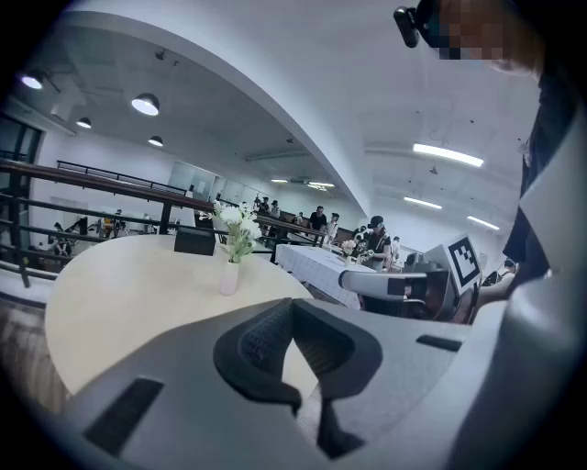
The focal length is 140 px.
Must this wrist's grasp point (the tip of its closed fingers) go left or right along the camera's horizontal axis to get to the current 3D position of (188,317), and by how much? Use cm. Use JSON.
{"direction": "left", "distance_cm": 28.5}

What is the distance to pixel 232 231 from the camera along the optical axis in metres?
0.44

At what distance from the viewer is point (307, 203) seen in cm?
569.5

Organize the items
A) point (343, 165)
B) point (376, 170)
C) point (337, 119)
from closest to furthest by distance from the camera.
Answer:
point (337, 119) → point (343, 165) → point (376, 170)

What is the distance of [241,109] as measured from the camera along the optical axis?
258.7cm

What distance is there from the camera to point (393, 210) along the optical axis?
4.68 m

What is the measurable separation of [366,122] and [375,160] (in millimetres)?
1334

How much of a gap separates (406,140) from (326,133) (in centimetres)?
220.3

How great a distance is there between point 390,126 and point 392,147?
0.74 m

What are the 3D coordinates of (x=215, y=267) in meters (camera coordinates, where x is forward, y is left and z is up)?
(0.585, 0.367, -0.156)

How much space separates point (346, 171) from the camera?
103.85 inches

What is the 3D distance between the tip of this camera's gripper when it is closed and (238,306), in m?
0.40

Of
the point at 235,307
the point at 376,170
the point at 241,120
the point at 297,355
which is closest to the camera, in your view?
the point at 297,355

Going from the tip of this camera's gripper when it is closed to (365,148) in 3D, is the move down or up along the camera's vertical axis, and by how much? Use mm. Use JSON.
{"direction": "up", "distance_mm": 2327}

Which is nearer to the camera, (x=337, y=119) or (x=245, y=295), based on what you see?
(x=245, y=295)

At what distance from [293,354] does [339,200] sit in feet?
18.19

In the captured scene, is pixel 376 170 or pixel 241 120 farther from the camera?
pixel 376 170

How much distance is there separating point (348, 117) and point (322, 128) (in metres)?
1.08

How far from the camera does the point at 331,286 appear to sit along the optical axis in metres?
1.19

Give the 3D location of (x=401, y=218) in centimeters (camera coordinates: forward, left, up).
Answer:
(450.6, -410.6, 61.9)

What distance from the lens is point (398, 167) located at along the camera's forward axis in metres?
3.20

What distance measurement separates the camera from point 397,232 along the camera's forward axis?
4.53 m

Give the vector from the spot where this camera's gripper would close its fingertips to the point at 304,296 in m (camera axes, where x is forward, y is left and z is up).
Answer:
(0.507, -0.040, -0.238)

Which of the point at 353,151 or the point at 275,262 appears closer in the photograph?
the point at 275,262

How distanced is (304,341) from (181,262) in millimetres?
641

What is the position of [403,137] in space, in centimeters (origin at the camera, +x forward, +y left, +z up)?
(223.8, -244.7, 217.7)

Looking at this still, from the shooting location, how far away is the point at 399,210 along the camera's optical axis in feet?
14.95
